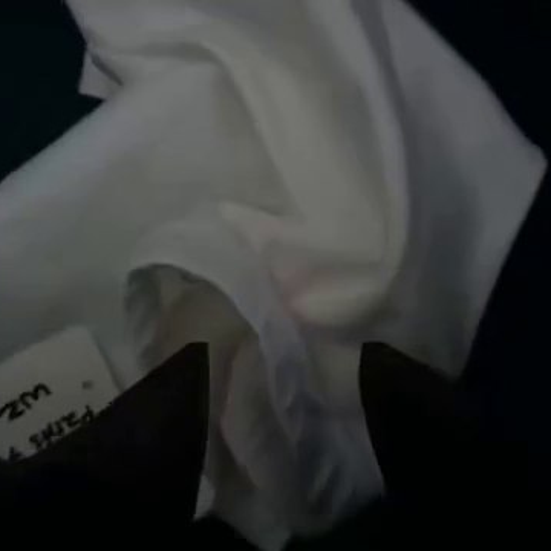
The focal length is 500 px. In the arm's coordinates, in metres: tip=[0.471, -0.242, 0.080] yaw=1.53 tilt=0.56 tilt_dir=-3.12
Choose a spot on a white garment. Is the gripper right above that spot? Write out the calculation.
White garment: pixel (271, 331)
Spot straight below the gripper: (282, 363)
Gap right in the image: about -0.002 m
Gap up in the image: about 0.008 m
Image right, in the arm's axes = (cos(yaw), sin(yaw)) = (cos(1.53), sin(1.53)) = (0.041, 0.999)
Image up, in the arm's axes = (-sin(yaw), cos(yaw)) = (-0.999, 0.041)
Move = gap right * image right + gap up * image up = -0.002 * (0.041, 0.999) + 0.008 * (-0.999, 0.041) = (-0.008, -0.002) m
Target = tip + move = (0.471, -0.242) + (-0.008, -0.002) = (0.463, -0.244) m
Length of the move = sqrt((-0.008)^2 + (-0.002)^2) = 0.008 m
Lined up (within 0.02 m)? 0.008 < 0.02, so yes
